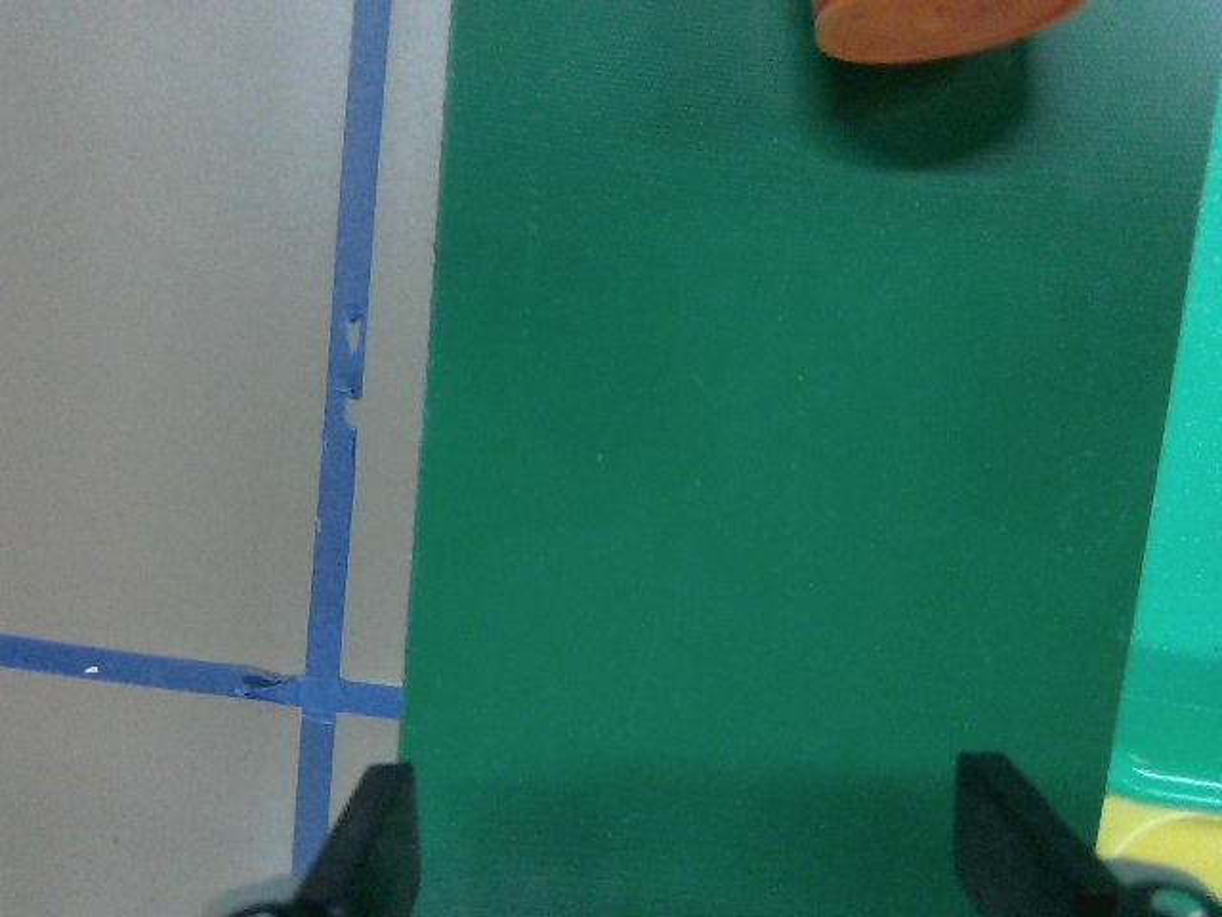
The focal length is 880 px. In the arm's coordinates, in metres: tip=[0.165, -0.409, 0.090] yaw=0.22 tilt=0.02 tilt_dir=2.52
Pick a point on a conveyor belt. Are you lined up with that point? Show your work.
Conveyor belt: pixel (764, 480)
Spot straight below the gripper: (675, 728)
Error right in the image ~ 0.019 m
Error up in the image ~ 0.052 m
Image right, in the arm's axes = (cos(yaw), sin(yaw)) = (cos(0.22), sin(0.22)) = (0.976, 0.218)
Image up, in the arm's axes = (-sin(yaw), cos(yaw)) = (-0.218, 0.976)
Move = error right * image right + error up * image up = 0.019 * (0.976, 0.218) + 0.052 * (-0.218, 0.976) = (0.007, 0.055) m
Goal = tip + move = (0.165, -0.409) + (0.007, 0.055) = (0.172, -0.354) m
Length of the move = sqrt(0.007**2 + 0.055**2) = 0.055 m
Lined up (within 0.02 m)? 0.055 >= 0.02, so no
